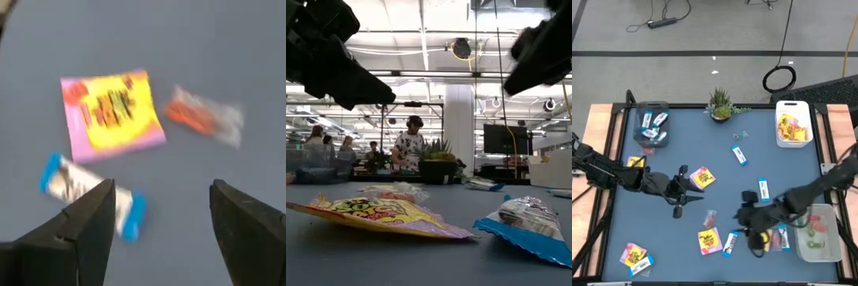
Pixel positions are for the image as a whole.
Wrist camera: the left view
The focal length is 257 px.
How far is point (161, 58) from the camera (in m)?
0.26
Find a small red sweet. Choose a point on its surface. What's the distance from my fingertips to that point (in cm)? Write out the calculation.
Where the fingertips would meet: pixel (165, 188), depth ≈ 10.9 cm
Small red sweet: pixel (204, 117), depth ≈ 23.0 cm
Forward = object depth − fingertip depth = 23.0 − 10.9 = 12.1 cm
Right of the fingertips ≈ 4.7 cm
Down from the fingertips ≈ -4.3 cm
Total distance = √(forward² + right² + down²) = √(12.1² + 4.7² + (-4.3)²) = 13.7 cm
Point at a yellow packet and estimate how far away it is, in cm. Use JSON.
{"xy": [113, 113], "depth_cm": 22.7}
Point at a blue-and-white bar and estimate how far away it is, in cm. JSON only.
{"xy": [72, 181], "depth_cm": 20.0}
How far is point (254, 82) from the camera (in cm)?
24.3
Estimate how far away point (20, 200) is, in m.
0.21
